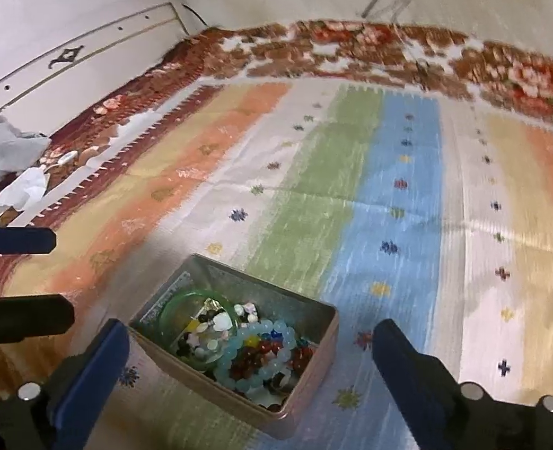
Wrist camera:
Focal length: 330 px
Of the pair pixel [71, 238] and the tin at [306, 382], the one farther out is pixel [71, 238].
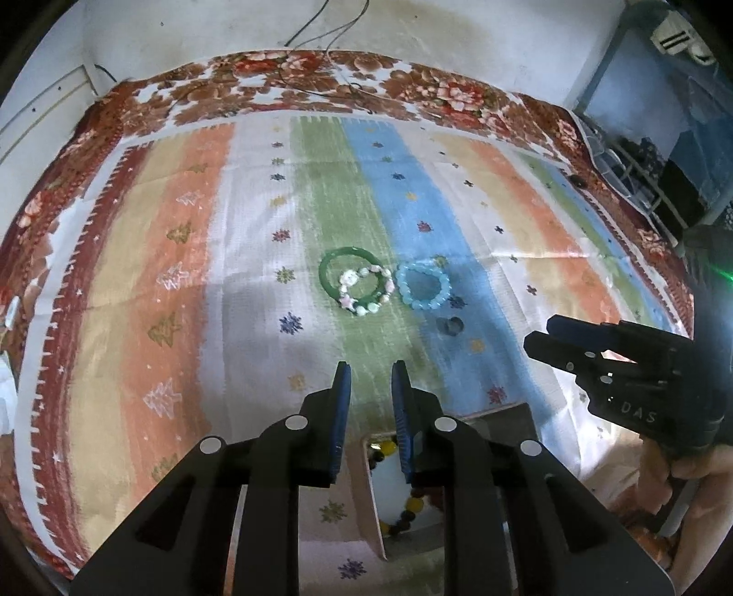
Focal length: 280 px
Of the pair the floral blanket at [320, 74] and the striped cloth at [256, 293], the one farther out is the floral blanket.
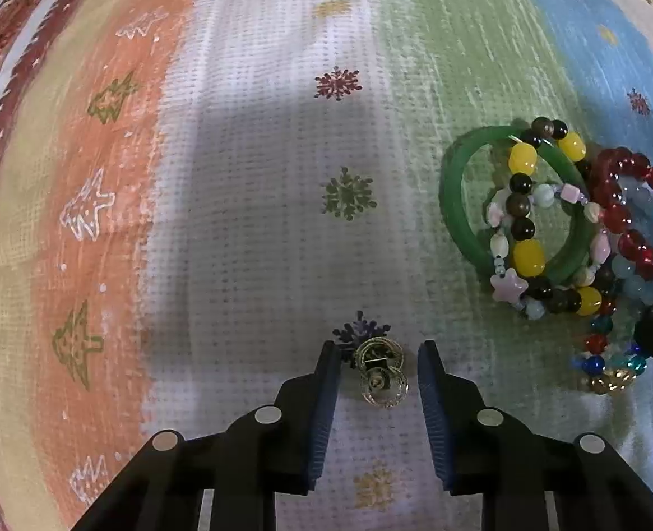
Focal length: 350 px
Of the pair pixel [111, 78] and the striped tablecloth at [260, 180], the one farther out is pixel [111, 78].
